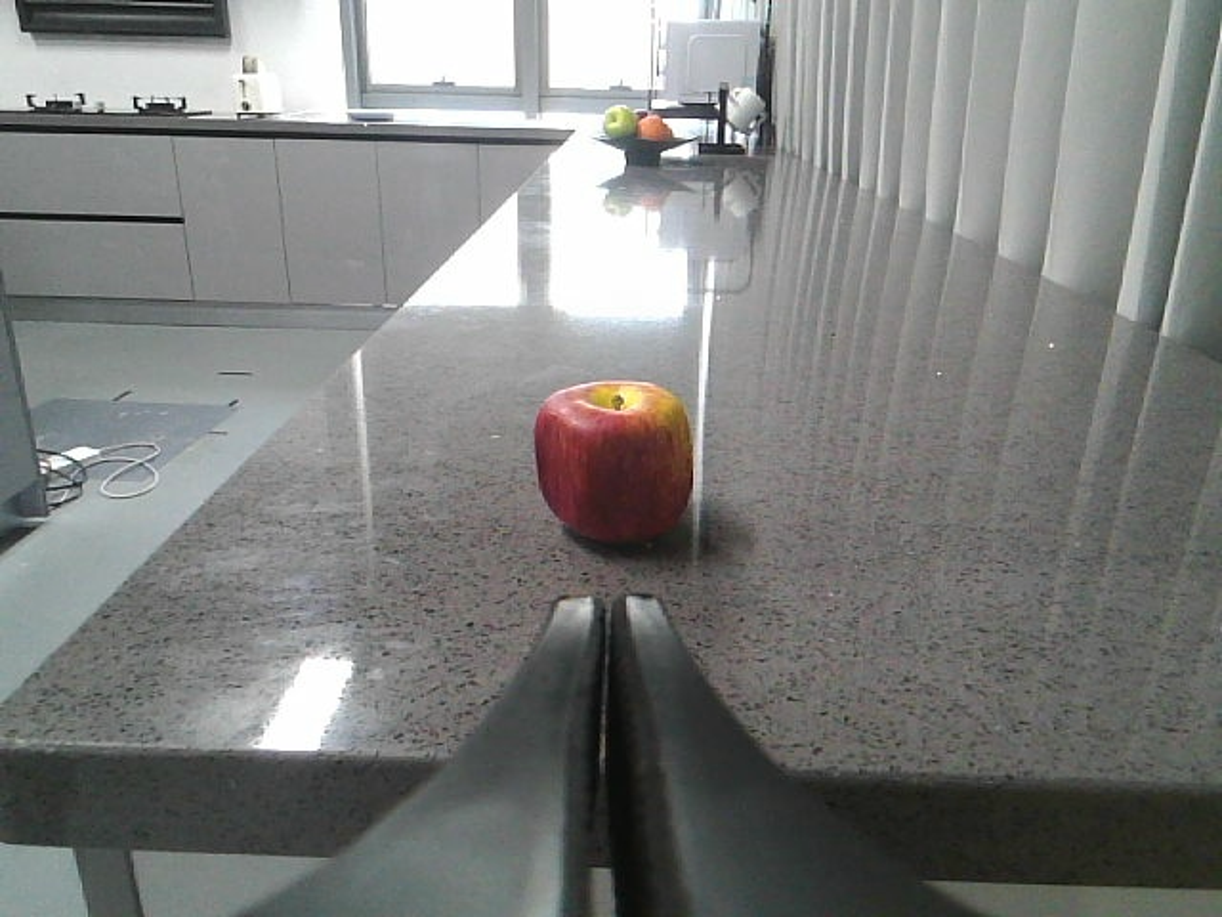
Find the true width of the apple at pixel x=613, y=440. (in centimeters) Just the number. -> 6.7
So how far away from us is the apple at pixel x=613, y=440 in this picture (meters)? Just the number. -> 0.390
